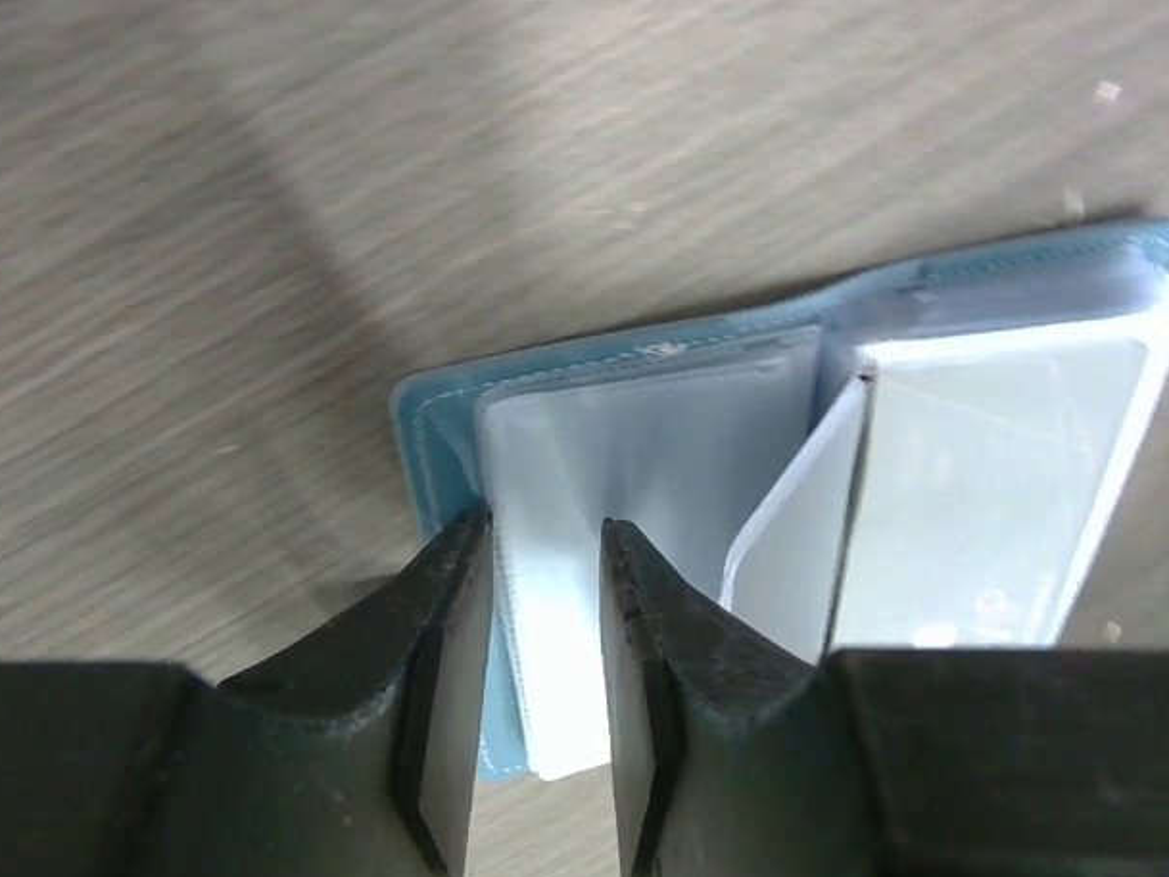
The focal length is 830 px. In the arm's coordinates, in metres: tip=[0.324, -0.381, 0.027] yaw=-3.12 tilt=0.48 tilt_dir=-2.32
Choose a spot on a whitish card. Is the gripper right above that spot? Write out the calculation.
Whitish card: at (989, 486)
Where the gripper would land: (537, 527)
Offset right in the image ~ 0.084 m
Offset up in the image ~ 0.002 m
Image right, in the arm's axes = (cos(yaw), sin(yaw)) = (cos(-3.12), sin(-3.12)) = (-1.000, -0.022)
Image up, in the arm's axes = (-sin(yaw), cos(yaw)) = (0.022, -1.000)
Move = offset right * image right + offset up * image up = 0.084 * (-1.000, -0.022) + 0.002 * (0.022, -1.000) = (-0.084, -0.004) m
Goal = tip + move = (0.324, -0.381) + (-0.084, -0.004) = (0.240, -0.385) m
Distance to move = sqrt((-0.084)**2 + (-0.004)**2) = 0.084 m
Lined up (within 0.02 m)? 0.084 >= 0.02, so no
